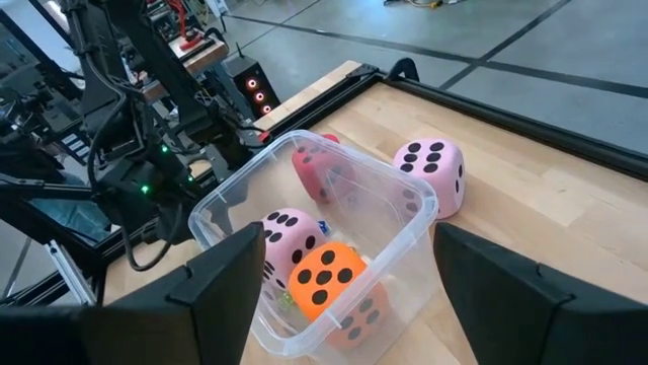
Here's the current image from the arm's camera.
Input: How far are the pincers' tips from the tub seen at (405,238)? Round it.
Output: 6 inches
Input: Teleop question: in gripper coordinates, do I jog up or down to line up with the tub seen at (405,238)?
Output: down
